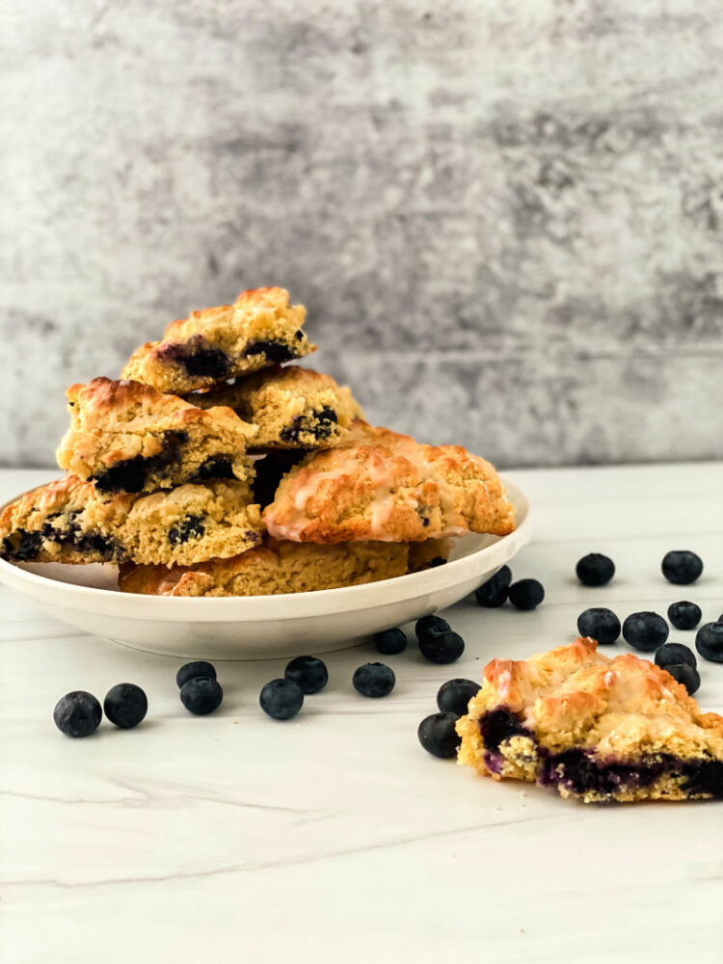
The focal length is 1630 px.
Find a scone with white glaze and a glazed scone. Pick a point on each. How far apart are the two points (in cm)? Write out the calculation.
Scone with white glaze: at (148, 438), depth ≈ 55.7 cm
Glazed scone: at (272, 571), depth ≈ 56.4 cm
Gap in the image plane ≈ 6.2 cm
Depth gap = 56.4 − 55.7 = 0.7 cm
Straight-line distance = √(gap in the image plane² + depth gap²) = √(6.2² + 0.7²) = 6.2 cm
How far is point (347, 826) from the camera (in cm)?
47.0
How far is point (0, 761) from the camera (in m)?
0.51
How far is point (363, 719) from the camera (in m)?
0.53
